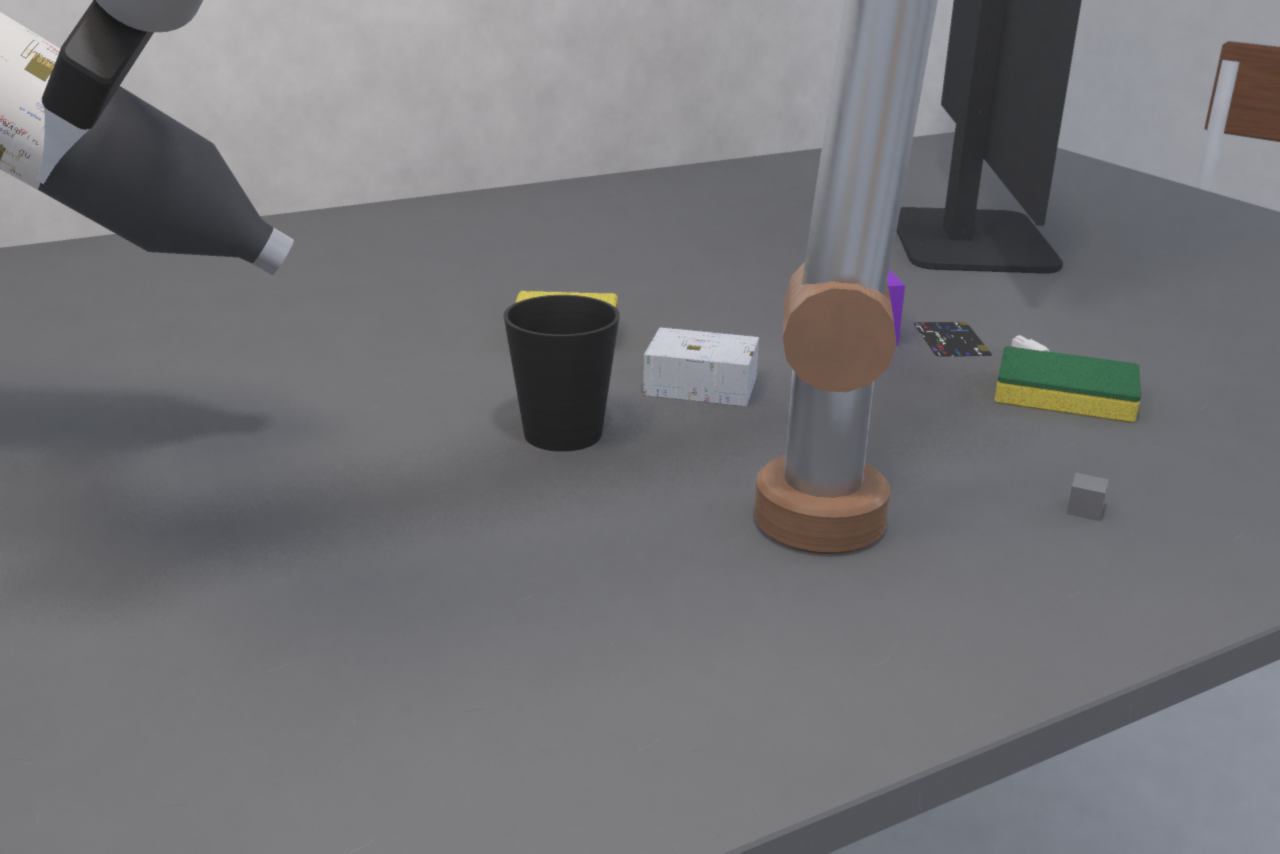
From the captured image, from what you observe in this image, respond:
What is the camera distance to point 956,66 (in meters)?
1.581

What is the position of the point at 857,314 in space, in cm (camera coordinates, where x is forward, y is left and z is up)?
(76.5, -13.4, 6.9)

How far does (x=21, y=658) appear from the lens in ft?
2.358

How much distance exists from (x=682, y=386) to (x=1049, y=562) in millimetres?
347

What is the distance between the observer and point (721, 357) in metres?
1.040

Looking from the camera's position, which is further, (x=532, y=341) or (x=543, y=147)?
(x=543, y=147)

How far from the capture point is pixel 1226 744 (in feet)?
5.826

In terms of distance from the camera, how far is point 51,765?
63.9cm

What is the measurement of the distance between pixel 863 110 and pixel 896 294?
0.445m

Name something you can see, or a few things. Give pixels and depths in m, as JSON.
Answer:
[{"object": "cube", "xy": [1087, 496], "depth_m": 0.879}, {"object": "monitor", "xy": [1000, 133], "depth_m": 1.332}]

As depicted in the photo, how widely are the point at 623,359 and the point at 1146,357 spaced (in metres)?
0.490

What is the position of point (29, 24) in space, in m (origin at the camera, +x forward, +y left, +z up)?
(1.319, 0.650, 0.429)

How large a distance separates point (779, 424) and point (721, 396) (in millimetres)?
59

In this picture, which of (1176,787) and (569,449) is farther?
(1176,787)

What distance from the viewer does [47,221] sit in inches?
55.28

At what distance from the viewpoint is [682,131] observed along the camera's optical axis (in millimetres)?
1759

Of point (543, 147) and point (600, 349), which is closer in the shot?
point (600, 349)

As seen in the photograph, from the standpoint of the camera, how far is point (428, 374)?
43.12 inches
